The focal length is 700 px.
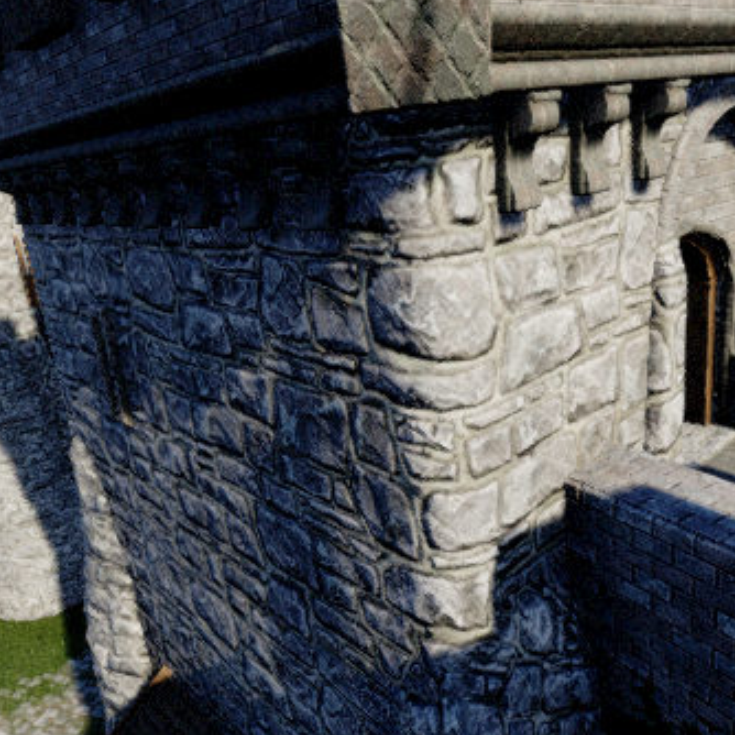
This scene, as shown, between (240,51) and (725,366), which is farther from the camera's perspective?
(725,366)

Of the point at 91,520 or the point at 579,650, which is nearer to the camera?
the point at 579,650

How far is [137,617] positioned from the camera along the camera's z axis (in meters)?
13.1

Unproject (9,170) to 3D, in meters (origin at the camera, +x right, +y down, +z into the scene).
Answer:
(-5.44, -2.99, 10.34)

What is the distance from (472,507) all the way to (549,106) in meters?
3.18

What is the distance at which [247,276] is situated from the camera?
6.93m

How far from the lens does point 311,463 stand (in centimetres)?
703

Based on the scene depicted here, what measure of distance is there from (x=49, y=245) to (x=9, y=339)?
12258mm

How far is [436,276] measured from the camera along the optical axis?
5.28 m

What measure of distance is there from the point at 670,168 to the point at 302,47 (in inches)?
168

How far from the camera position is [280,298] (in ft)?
21.7

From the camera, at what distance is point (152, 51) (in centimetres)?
613

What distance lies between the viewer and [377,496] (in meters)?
6.35

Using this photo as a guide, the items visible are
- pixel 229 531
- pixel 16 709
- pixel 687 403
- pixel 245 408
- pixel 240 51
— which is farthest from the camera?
pixel 16 709

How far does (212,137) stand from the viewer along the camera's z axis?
608 centimetres

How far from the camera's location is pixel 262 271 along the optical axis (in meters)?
6.70

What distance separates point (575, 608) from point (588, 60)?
4864mm

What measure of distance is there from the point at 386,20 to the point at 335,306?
245 centimetres

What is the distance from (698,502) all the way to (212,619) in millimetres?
7016

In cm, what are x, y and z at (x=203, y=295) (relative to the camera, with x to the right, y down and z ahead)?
(-184, -80, 772)

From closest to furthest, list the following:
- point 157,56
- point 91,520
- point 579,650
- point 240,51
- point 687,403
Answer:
point 240,51 < point 157,56 < point 579,650 < point 687,403 < point 91,520

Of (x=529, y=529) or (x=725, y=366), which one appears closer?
(x=529, y=529)

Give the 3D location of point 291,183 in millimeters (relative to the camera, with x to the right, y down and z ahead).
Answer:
(-666, -1582, 5993)
